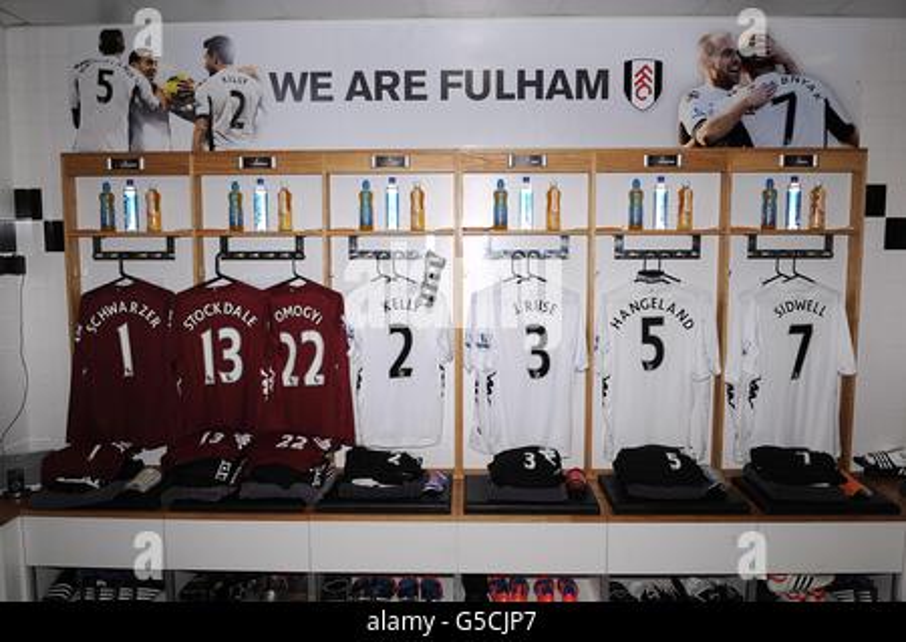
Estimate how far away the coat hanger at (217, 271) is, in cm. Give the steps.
Edge pixels: (221, 252), (204, 286)
True size: about 18.0 cm
Size in the image = sqrt((221 - 204)^2 + (286 - 252)^2) = 38 px
Focal length: about 590 px
Depth = focal length * true size / size in the image = 590 * 18.0 / 38 = 279.5 cm
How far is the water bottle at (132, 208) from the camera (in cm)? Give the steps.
Edge pixels: (129, 179), (132, 232)
True size: about 25.5 cm
Size in the image = sqrt((132 - 129)^2 + (232 - 179)^2) = 53 px
Depth = focal length * true size / size in the image = 590 * 25.5 / 53 = 283.9 cm
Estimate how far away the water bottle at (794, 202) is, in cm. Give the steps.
Edge pixels: (795, 176), (793, 229)
True size: about 25.1 cm
Size in the image = sqrt((795 - 793)^2 + (229 - 176)^2) = 53 px
Depth = focal length * true size / size in the image = 590 * 25.1 / 53 = 279.4 cm
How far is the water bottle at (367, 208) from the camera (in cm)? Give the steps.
Edge pixels: (366, 179), (366, 231)
True size: about 24.4 cm
Size in the image = 231 - 179 = 52 px
Depth = focal length * true size / size in the image = 590 * 24.4 / 52 = 276.8 cm
